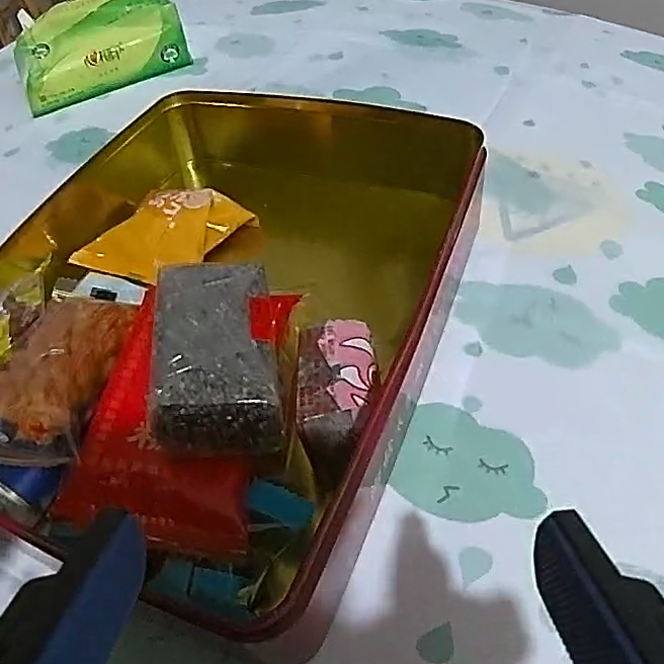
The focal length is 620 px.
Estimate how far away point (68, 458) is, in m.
0.181
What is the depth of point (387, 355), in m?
0.248
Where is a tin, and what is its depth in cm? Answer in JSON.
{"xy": [329, 152], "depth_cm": 31.1}
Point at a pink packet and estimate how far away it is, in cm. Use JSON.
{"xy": [344, 364], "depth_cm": 20.3}
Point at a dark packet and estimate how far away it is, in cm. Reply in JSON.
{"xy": [218, 354], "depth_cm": 17.3}
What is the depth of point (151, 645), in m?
0.178
